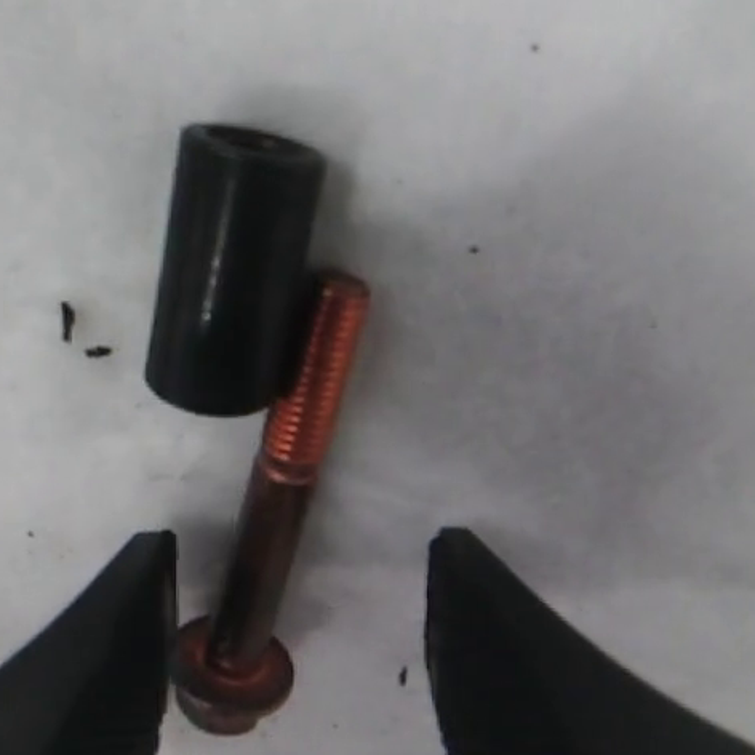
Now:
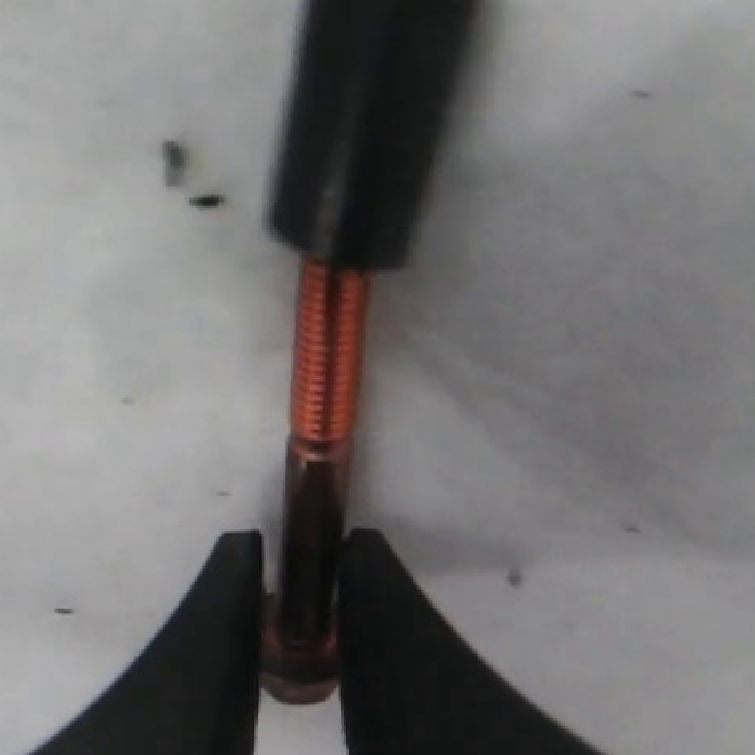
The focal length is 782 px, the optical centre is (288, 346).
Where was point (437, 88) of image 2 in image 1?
[267, 269]
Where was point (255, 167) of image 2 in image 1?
[137, 321]
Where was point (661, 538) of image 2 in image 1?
hidden
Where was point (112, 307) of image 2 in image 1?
[20, 443]
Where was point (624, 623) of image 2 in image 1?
hidden
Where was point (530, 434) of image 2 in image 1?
[402, 541]
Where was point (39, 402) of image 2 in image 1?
out of view
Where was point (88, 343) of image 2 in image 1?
[0, 474]
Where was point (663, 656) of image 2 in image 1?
hidden
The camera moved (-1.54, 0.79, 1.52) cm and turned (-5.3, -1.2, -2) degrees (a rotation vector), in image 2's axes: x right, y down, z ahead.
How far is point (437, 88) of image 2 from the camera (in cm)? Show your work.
In image 1: (267, 269)
Lens distortion: small
Corrected for the turn = (267, 269) rotated by (5.3, 1.2, 2) degrees = (287, 195)
Parallax in x = 287 - 437 = -150 px
Pixels from centre = 287 - 288 = -1 px
Depth = (focal length * move right - pixels from centre * move ahead) / parallax = (782 * (-1.54) - (-1) * 1.52) / (-150) = (-1204.28 - (-1.52)) / (-150) = -1202.76 / (-150) = 8.0 cm
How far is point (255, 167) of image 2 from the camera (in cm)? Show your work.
In image 1: (137, 321)
Lens distortion: small
Corrected for the turn = (137, 321) rotated by (5.3, 1.2, 2) degrees = (155, 243)
Parallax in x = 155 - 255 = -100 px
Pixels from centre = 155 - 288 = -133 px
Depth = (focal length * move right - pixels from centre * move ahead) / parallax = (782 * (-1.54) - (-133) * 1.52) / (-100) = (-1204.28 - (-202.16)) / (-100) = -1002.12 / (-100) = 10.0 cm
